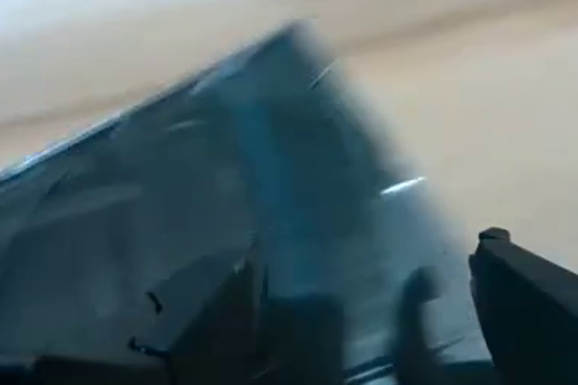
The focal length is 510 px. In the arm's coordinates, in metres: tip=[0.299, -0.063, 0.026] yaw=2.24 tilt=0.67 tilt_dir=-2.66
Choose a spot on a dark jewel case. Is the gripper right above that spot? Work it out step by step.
Dark jewel case: pixel (157, 249)
Where the gripper would land: (339, 272)
Gap right in the picture ≈ -0.051 m
Gap up in the picture ≈ 0.006 m
Picture right, in the arm's axes = (cos(yaw), sin(yaw)) = (cos(2.24), sin(2.24)) = (-0.620, 0.784)
Picture up, in the arm's axes = (-sin(yaw), cos(yaw)) = (-0.784, -0.620)
Move = gap right · picture right + gap up · picture up = -0.051 · (-0.620, 0.784) + 0.006 · (-0.784, -0.620) = (0.027, -0.044) m
Goal = tip + move = (0.299, -0.063) + (0.027, -0.044) = (0.326, -0.107) m
Distance to move = √(0.027² + (-0.044)²) = 0.052 m
Lined up (within 0.02 m)? 0.052 ≥ 0.02, so no
